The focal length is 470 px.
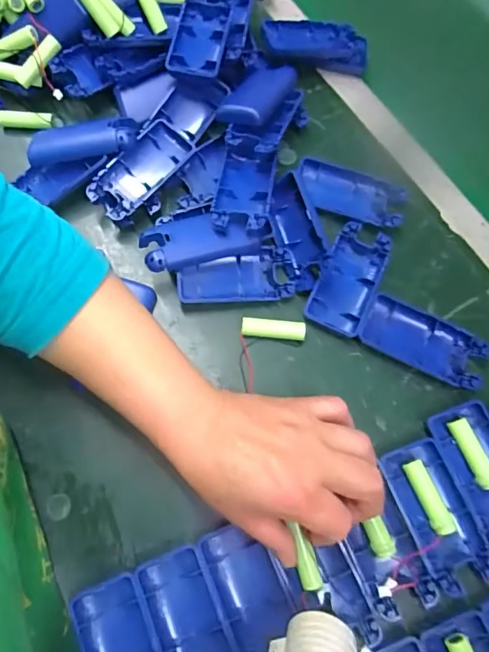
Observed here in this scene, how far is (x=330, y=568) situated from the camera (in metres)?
0.342

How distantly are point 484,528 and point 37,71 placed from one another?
1.657 ft

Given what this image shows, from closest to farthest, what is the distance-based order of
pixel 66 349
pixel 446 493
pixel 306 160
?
pixel 66 349 < pixel 446 493 < pixel 306 160

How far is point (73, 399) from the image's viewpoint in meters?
0.354

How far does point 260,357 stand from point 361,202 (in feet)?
0.552

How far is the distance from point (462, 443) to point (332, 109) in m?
0.318

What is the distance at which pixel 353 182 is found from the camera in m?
0.423

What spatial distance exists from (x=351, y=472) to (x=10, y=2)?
468 millimetres

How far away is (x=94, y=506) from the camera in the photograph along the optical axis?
1.120 ft

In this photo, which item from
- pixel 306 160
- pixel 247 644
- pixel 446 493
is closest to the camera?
pixel 247 644

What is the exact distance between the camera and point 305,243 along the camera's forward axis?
0.400m

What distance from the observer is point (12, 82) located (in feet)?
1.290

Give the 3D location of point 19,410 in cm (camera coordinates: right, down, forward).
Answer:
(-17.6, 6.4, 35.4)

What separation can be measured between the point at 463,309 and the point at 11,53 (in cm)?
45.2

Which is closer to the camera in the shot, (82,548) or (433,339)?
(82,548)

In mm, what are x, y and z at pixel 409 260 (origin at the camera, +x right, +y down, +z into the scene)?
(138, -59, 417)

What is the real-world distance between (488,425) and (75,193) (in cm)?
37.3

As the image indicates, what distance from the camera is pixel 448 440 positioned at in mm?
373

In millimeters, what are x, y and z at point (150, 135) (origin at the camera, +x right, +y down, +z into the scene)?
(-83, -167, 390)

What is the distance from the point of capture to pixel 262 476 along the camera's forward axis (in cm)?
28.4

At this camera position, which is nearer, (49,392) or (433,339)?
(49,392)

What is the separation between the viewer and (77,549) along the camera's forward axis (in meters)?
0.334

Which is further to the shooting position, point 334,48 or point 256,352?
point 334,48
